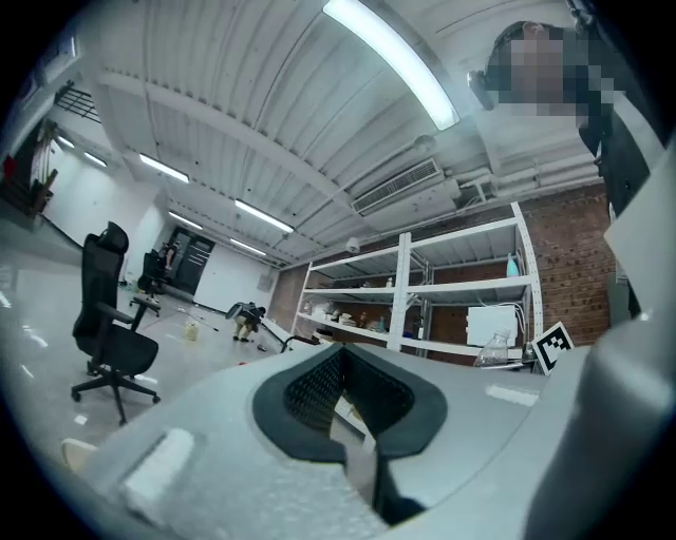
Checking the surface at (293, 225) against the surface at (456, 259), the one with less depth is the surface at (456, 259).
Along the camera's viewing axis, the surface at (377, 211) is 2.09 m out.
The z-distance from the camera to the surface at (319, 300) is 2.91 m.
